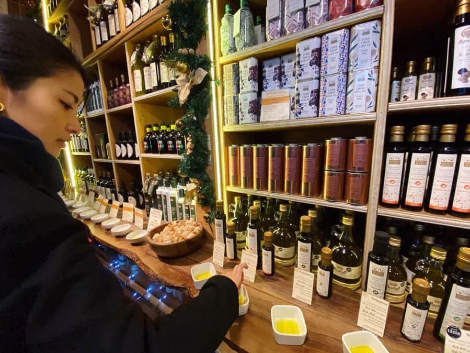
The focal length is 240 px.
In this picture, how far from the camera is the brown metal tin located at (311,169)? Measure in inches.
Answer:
It's about 34.0 inches away.
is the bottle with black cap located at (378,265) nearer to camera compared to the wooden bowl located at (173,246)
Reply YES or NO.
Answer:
YES
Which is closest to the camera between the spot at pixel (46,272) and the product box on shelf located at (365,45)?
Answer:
Looks like the spot at pixel (46,272).
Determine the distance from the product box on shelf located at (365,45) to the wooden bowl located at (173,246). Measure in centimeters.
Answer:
About 98.2 centimeters apart.
